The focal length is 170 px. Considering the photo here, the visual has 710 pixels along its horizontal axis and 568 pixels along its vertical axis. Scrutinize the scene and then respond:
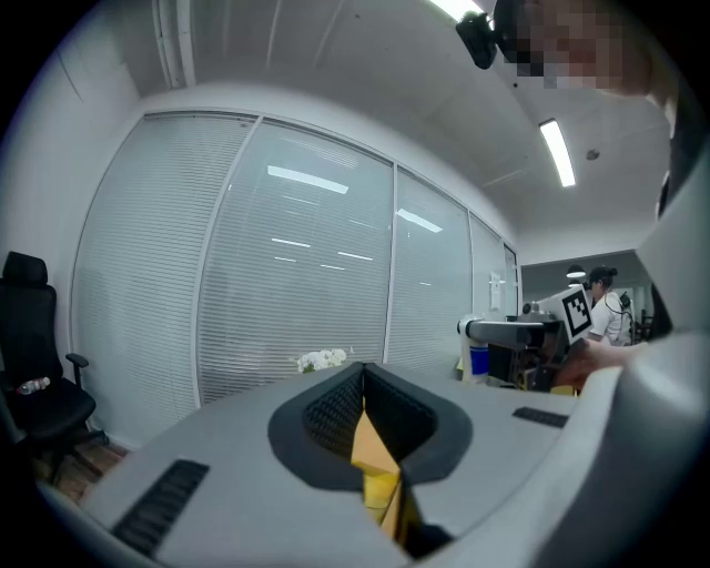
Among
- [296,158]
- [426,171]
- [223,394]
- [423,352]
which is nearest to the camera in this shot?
[223,394]

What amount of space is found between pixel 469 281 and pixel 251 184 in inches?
79.35

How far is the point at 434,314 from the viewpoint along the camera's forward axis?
1.28 metres

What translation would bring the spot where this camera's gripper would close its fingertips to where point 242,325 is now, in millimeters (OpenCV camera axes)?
(-585, 161, 629)

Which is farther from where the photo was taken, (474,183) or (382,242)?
(474,183)

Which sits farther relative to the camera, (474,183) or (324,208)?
(474,183)

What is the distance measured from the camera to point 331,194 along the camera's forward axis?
98.5cm

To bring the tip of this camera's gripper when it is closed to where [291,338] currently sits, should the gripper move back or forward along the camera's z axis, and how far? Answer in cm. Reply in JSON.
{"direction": "forward", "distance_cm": 72.7}

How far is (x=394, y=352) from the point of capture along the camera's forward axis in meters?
1.09

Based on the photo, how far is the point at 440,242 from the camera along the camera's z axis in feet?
4.55

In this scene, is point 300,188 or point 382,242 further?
point 382,242

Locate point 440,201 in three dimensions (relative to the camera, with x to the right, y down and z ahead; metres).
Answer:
(0.840, -0.818, 1.469)

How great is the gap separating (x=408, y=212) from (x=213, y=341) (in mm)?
1534

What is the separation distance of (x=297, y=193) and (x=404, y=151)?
1.16 m

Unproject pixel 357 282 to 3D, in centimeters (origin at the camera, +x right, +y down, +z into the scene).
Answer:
(0.8, -0.6, 101.9)

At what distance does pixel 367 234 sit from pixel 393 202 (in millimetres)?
377

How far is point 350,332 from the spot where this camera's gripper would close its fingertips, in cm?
89.9

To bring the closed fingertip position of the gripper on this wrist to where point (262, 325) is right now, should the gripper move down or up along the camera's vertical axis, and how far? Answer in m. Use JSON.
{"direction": "down", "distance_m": 0.165}

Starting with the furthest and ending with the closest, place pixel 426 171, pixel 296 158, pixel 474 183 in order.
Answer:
pixel 474 183
pixel 426 171
pixel 296 158

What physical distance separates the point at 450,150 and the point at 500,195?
4.761ft

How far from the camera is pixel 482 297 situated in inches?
65.47

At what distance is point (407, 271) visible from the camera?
46.55 inches

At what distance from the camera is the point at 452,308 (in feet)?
4.55

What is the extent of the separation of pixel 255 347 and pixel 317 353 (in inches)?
19.96

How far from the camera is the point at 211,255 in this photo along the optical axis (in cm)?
68.8

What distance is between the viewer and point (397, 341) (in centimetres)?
110.5

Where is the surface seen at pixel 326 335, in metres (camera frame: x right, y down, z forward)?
(-0.169, 0.297, 0.916)
